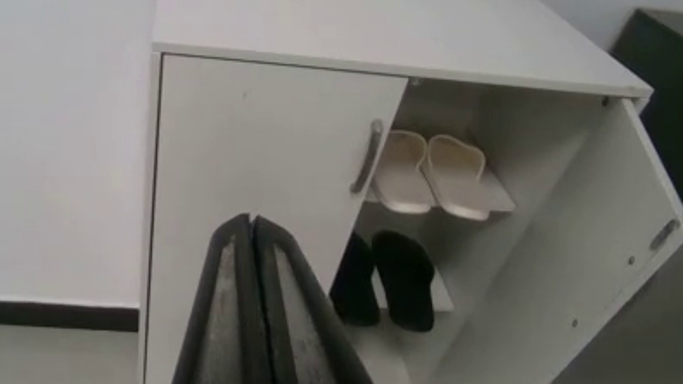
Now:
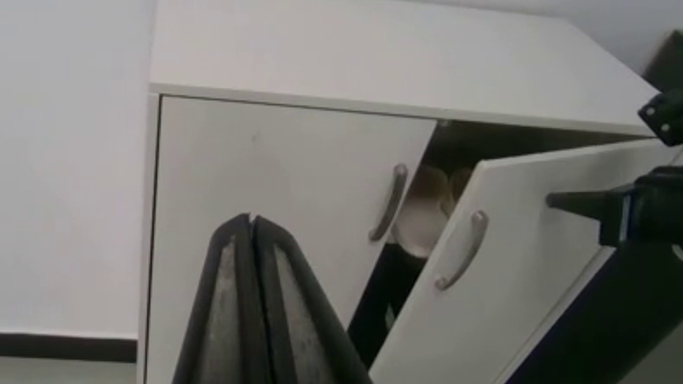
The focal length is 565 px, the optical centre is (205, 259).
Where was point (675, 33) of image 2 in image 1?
[637, 11]
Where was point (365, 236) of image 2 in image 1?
[346, 189]
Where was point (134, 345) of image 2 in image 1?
[135, 314]
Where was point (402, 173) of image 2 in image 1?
[378, 129]
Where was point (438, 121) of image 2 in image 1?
[409, 80]
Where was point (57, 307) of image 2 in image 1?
[64, 276]
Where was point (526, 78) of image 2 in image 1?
[494, 45]
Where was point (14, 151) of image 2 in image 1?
[26, 123]
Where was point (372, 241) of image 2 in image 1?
[353, 193]
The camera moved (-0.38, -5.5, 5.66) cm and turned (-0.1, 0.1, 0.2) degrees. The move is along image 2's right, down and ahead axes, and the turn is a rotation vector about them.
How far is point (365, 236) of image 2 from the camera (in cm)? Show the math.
In image 1: (346, 189)
Lens distortion: small
Without the rotation = (346, 189) rotated by (0.1, -0.1, -0.2) degrees = (345, 188)
Parallax in y = 188 - 236 = -48 px
Pixels from centre = 188 - 259 = -71 px
Depth = (focal length * move down - pixels from centre * move ahead) / parallax = (565 * (-5.5) - (-71) * 5.66) / (-48) = (-3107.5 - (-401.86)) / (-48) = -2705.64 / (-48) = 56.4 cm
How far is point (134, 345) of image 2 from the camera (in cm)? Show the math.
In image 1: (135, 314)
Lens distortion: small
Without the rotation = (135, 314) rotated by (0.1, -0.1, -0.2) degrees = (134, 313)
Parallax in y = 313 - 345 = -32 px
Pixels from centre = 313 - 259 = 54 px
Depth = (focal length * move down - pixels from centre * move ahead) / parallax = (565 * (-5.5) - 54 * 5.66) / (-32) = (-3107.5 - 305.64) / (-32) = -3413.14 / (-32) = 106.7 cm
